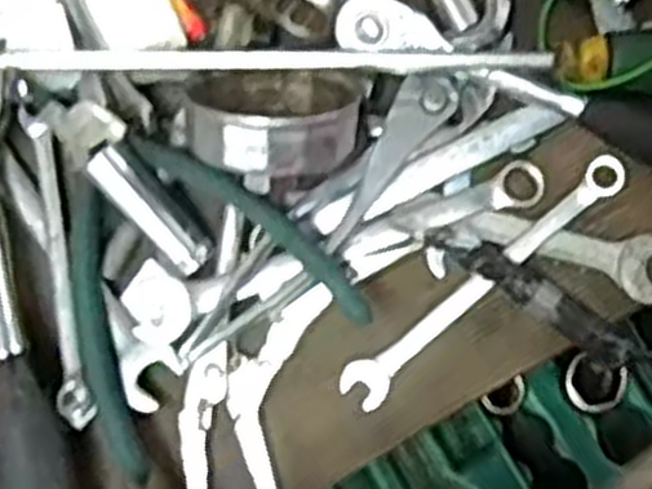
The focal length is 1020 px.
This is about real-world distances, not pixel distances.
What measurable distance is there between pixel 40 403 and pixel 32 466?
0.084ft

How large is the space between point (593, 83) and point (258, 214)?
0.15 m

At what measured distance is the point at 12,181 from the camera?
0.49 m

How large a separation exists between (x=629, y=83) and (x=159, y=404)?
0.812 ft

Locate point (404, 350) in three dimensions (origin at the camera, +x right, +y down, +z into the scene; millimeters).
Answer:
(36, 47, 458)

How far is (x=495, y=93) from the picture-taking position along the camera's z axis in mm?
453

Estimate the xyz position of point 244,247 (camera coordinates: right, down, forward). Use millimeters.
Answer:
(-35, 1, 462)

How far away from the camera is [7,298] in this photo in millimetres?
463

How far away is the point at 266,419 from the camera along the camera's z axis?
18.23 inches

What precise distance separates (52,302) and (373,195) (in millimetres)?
150

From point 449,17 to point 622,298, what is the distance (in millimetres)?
150

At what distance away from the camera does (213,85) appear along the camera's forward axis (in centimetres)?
45.2

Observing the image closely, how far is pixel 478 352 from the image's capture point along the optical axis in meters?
0.45

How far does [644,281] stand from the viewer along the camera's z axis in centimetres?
44.0

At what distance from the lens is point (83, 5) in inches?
18.76

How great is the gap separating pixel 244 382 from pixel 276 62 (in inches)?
5.54

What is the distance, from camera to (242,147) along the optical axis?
407 mm

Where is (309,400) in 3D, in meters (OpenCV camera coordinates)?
(-0.006, 0.068, 0.461)
